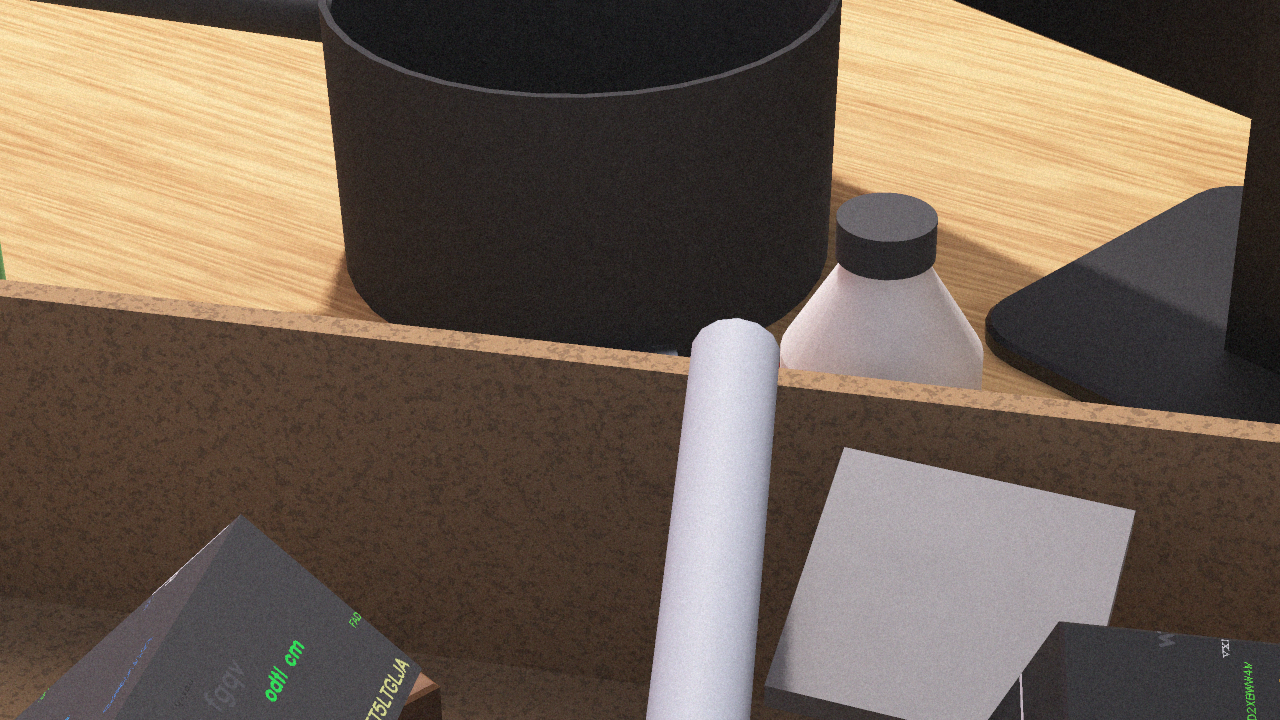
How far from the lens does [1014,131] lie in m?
1.184

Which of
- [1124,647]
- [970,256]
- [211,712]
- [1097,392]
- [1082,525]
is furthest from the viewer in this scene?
[970,256]

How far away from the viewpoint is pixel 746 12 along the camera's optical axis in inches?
44.37

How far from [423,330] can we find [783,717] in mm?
164

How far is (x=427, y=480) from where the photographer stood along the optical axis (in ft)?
2.751

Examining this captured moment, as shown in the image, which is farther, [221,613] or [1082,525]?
[1082,525]

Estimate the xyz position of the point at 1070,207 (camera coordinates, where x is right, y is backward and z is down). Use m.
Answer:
(0.177, -1.126, -0.063)

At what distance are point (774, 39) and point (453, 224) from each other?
189 mm

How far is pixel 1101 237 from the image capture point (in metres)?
1.104

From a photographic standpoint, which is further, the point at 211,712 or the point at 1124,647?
the point at 211,712

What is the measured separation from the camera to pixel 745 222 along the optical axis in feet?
3.323

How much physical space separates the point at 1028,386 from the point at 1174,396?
55 millimetres

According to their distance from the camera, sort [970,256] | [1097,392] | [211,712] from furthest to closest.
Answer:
[970,256] → [1097,392] → [211,712]

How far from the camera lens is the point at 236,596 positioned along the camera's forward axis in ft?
2.138

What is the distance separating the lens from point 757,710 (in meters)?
0.850

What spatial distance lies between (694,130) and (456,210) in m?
0.093

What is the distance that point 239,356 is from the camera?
830mm

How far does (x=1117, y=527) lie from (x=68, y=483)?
0.337m

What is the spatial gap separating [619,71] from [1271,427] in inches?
18.24

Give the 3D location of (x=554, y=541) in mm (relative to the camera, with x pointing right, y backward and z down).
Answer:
(-26, -839, 56)

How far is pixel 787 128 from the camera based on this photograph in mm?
1008

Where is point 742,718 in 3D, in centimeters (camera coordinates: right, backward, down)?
(2.4, -64.2, 8.4)
